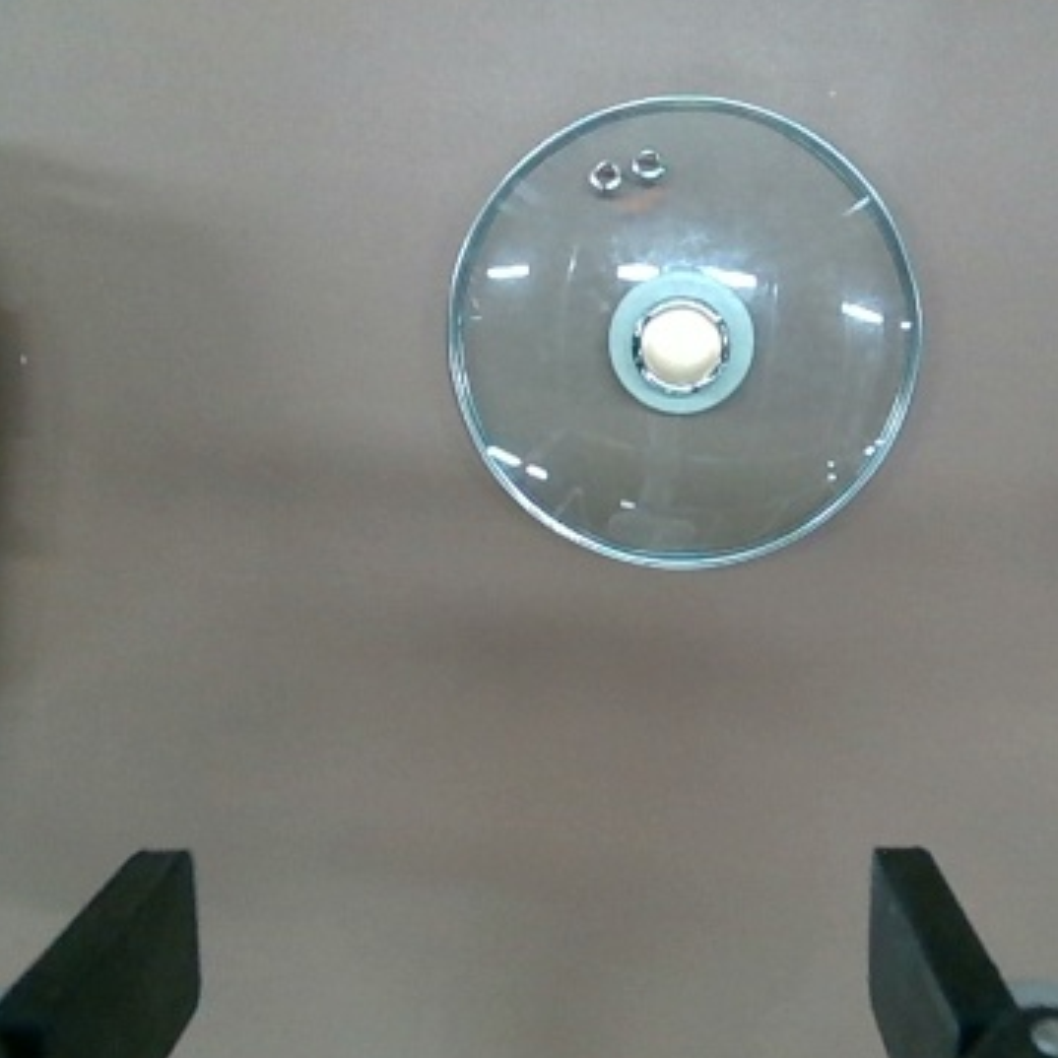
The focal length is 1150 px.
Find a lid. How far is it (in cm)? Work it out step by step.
Location: (690, 311)
Opposite edges: (450, 332), (920, 332)
Apparent size = 920 - 450 = 470 px
Actual size ≈ 24.1 cm
Distance from the camera = focal length * actual size / apparent size = 1150 * 24.1 / 470 = 59.0 cm
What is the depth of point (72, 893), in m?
0.651
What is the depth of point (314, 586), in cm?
61.7
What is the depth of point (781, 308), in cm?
58.5
